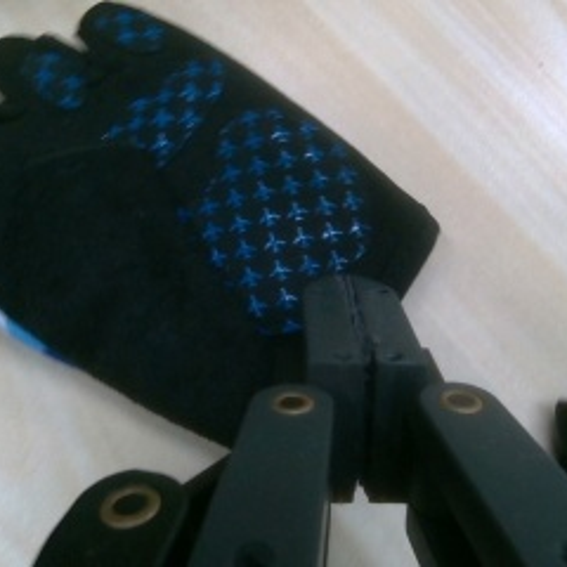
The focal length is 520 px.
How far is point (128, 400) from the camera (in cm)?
10.6
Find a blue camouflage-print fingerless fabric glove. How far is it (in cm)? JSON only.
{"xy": [126, 206], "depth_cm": 9.9}
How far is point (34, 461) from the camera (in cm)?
10.6
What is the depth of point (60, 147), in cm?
10.4
